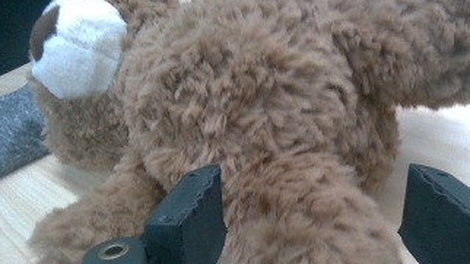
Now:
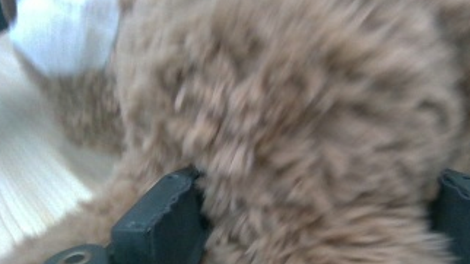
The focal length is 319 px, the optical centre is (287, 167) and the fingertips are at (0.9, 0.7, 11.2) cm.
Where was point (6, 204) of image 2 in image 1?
[6, 220]
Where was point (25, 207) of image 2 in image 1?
[25, 220]
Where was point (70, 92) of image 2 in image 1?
[79, 111]
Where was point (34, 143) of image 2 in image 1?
[31, 171]
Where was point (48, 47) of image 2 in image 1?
[65, 75]
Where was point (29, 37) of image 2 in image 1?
[50, 67]
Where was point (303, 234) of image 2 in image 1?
[261, 166]
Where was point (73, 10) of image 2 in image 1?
[87, 47]
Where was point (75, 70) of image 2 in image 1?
[84, 93]
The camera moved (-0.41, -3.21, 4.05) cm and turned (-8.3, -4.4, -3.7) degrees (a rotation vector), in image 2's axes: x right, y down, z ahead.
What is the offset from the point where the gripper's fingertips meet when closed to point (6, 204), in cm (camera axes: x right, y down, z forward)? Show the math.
Same point in image 1: (6, 220)
Lens distortion: small
Without the rotation = (6, 220) rotated by (8.3, 4.4, 3.7) degrees = (48, 155)
Disparity in y = 155 - 204 = -49 px
Pixels from centre = 155 - 167 = -12 px
Depth = (focal length × move down - pixels from centre × move ahead) / disparity = (319 × (-3.21) - (-12) × 4.05) / (-49) = (-1023.99 - (-48.6)) / (-49) = -975.39 / (-49) = 19.9 cm
Right of the camera ≈ -17.7 cm
Down from the camera ≈ 2.4 cm
From the fingertips = (right, down, depth) - fingertips = (-17.7, 2.4, 19.9) - (0.9, 0.7, 11.2) = (-18.6, 1.7, 8.7) cm
Is that point where the fingertips would close? no
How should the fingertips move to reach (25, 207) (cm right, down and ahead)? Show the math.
Same point in image 1: (25, 220)
Lens distortion: small
Without the rotation = (25, 220) rotated by (8.3, 4.4, 3.7) degrees = (65, 157)
Disparity in y = 157 - 207 = -50 px
Pixels from centre = 157 - 167 = -10 px
Depth = (focal length × move down - pixels from centre × move ahead) / disparity = (319 × (-3.21) - (-10) × 4.05) / (-50) = (-1023.99 - (-40.5)) / (-50) = -983.49 / (-50) = 19.7 cm
Right of the camera ≈ -16.4 cm
Down from the camera ≈ 2.5 cm
From the fingertips = (right, down, depth) - fingertips = (-16.4, 2.5, 19.7) - (0.9, 0.7, 11.2) = (-17.3, 1.8, 8.5) cm
Is that point where the fingertips would close? no
